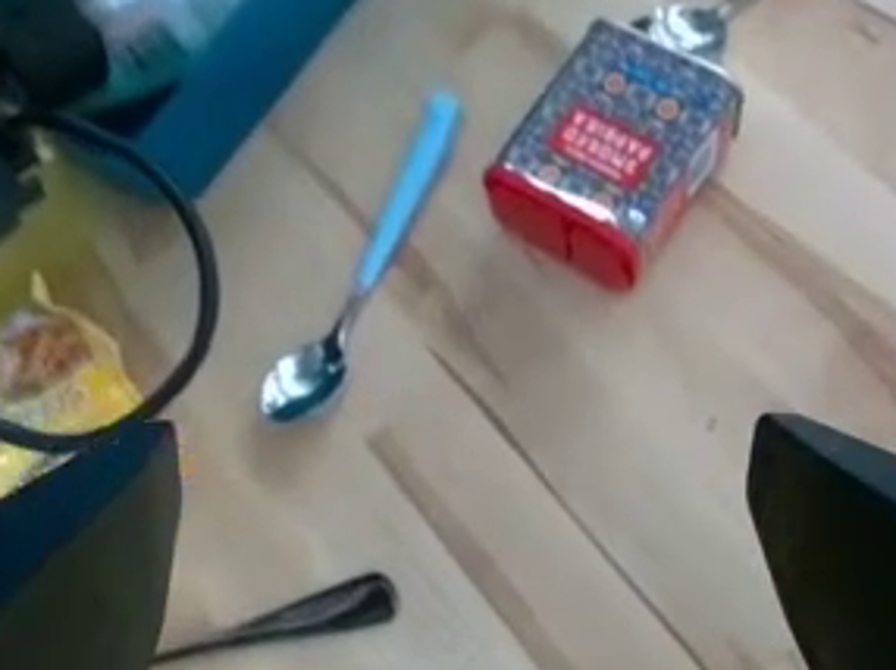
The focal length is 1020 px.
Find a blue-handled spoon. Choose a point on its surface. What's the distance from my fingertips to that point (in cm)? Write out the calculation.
Where the fingertips would meet: pixel (488, 472), depth ≈ 10.9 cm
Blue-handled spoon: pixel (308, 380), depth ≈ 40.3 cm
Ahead = object depth - fingertip depth = 40.3 - 10.9 = 29.4 cm
Right of the fingertips ≈ -4.2 cm
Down from the fingertips ≈ 1.4 cm
Straight-line distance = sqrt(ahead^2 + right^2 + down^2) = sqrt(29.4^2 + (-4.2)^2 + 1.4^2) = 29.7 cm
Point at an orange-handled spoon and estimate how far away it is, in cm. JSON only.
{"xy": [690, 26], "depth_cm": 42.1}
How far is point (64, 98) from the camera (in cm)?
40.4
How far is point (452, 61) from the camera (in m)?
0.457
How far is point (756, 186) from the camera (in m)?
0.404
